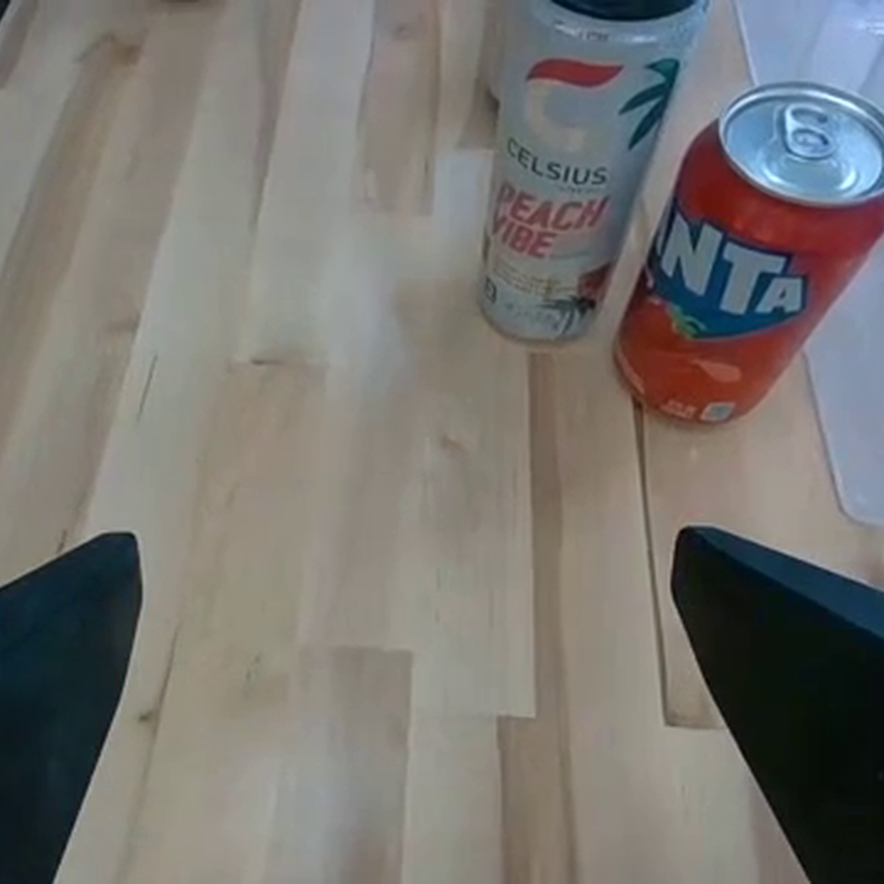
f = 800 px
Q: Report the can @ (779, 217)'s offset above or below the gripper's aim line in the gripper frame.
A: You'd move 35mm up.
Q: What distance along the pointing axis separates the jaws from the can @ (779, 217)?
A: Something like 144mm.
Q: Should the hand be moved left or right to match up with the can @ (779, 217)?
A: right
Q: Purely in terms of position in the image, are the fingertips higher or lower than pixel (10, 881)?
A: The fingertips are higher in the image.
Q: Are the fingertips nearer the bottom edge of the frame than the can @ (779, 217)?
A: Yes.
